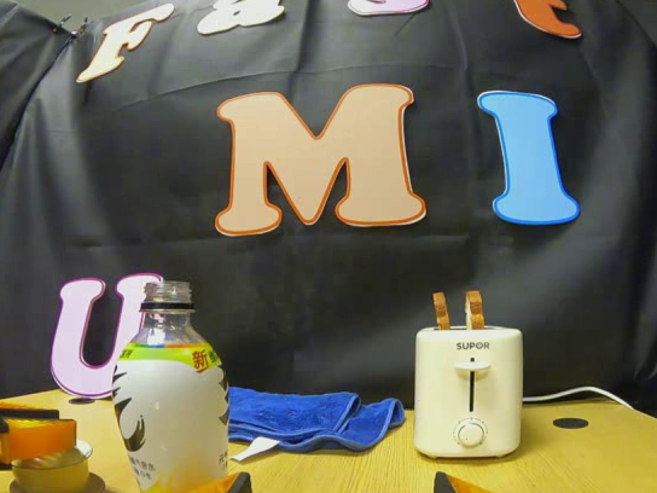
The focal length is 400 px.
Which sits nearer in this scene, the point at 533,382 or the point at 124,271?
the point at 533,382

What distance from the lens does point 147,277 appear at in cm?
79.0

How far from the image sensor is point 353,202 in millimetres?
710

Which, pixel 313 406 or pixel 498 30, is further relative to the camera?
pixel 498 30

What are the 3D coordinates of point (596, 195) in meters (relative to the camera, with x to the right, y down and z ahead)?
(0.580, -0.157, 0.711)

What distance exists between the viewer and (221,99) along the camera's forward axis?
778mm

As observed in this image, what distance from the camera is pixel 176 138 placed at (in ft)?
2.61

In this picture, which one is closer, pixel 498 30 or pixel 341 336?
pixel 341 336

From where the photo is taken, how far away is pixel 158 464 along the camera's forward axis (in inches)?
5.95

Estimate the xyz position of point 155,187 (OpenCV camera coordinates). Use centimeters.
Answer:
(-38.6, -16.2, 80.9)

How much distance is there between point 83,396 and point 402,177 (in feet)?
2.69

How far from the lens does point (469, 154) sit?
2.385 feet

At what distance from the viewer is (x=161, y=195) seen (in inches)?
31.57

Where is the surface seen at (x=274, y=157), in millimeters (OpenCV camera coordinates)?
(-101, -192, 715)

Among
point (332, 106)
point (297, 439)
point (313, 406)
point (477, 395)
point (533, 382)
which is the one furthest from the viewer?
point (332, 106)

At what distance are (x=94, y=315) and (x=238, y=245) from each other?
0.43m

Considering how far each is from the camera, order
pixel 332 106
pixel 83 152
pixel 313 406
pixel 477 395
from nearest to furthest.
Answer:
pixel 477 395 → pixel 313 406 → pixel 332 106 → pixel 83 152

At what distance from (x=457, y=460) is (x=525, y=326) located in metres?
0.38

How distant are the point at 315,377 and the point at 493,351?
413 millimetres

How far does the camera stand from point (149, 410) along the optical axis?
158 mm

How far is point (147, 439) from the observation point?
15.4cm

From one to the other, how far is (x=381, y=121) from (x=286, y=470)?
26.98 inches

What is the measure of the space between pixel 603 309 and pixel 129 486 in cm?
86.3
